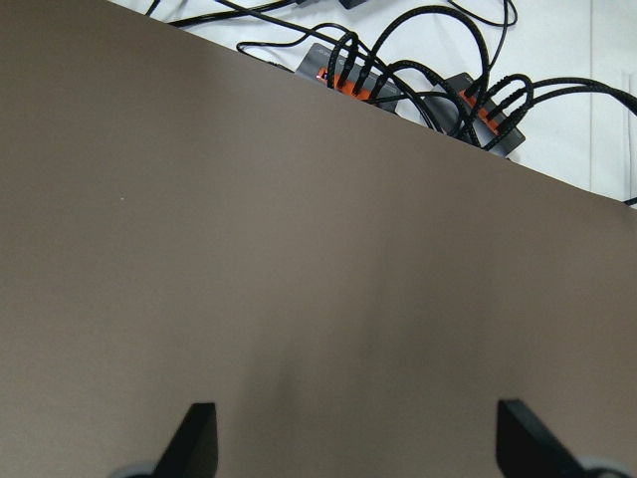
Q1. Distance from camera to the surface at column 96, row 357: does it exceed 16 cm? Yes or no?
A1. yes

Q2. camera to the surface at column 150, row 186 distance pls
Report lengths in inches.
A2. 11.1 in

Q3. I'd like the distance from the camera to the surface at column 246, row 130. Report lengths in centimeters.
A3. 31.4 cm

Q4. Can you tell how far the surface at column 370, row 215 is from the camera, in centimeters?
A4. 31.8 cm

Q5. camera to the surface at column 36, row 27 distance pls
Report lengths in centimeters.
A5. 29.7 cm

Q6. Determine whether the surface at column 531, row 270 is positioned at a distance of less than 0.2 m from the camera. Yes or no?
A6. no

